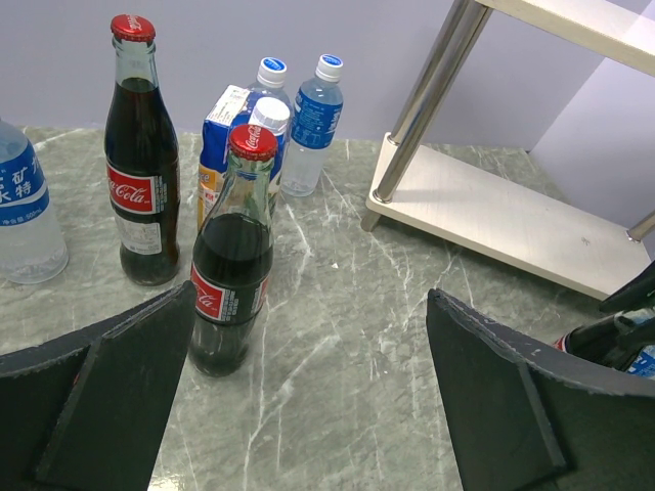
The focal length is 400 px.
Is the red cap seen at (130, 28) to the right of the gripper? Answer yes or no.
no
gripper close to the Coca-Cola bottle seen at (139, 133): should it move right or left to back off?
right
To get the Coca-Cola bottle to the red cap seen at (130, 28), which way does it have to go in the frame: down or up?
up
